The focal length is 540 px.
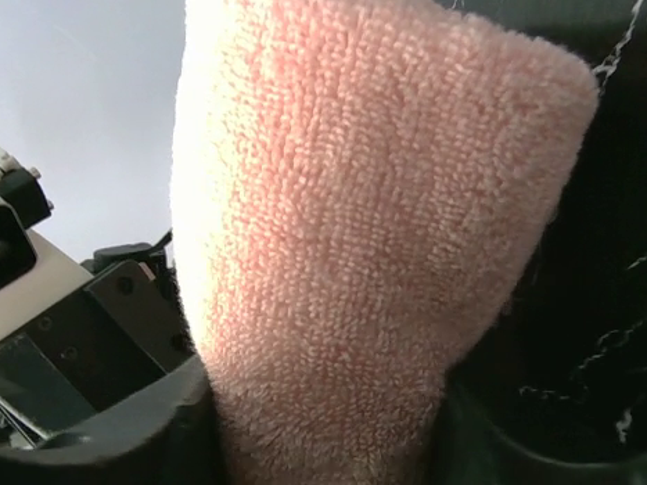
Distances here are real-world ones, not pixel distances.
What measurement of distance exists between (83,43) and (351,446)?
642mm

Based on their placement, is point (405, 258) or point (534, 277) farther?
point (534, 277)

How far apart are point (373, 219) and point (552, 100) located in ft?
0.10

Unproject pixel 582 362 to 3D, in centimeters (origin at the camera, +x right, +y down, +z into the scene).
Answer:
(5.5, 2.5, 11.3)

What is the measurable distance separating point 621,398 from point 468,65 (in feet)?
0.24

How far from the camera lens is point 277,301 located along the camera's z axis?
0.09 meters

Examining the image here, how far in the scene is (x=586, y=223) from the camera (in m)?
0.11

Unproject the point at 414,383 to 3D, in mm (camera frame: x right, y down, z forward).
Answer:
(16, 25, 96)

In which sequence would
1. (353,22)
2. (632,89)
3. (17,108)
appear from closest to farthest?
(353,22)
(632,89)
(17,108)

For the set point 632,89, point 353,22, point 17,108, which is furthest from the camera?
point 17,108

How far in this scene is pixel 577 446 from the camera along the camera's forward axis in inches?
2.67

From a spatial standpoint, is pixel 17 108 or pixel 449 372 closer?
pixel 449 372

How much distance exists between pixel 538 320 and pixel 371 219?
0.06 metres

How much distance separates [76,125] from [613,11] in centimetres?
67.4

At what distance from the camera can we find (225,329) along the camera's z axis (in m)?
0.10

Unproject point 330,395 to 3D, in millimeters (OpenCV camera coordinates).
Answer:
(1, 27, 94)

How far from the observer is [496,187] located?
0.08m

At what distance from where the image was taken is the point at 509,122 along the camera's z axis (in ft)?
0.26

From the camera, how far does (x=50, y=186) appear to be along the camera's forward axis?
69.8cm

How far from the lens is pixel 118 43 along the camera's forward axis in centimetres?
62.6

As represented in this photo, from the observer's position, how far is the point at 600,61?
105mm

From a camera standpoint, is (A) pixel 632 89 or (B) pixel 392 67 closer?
(B) pixel 392 67
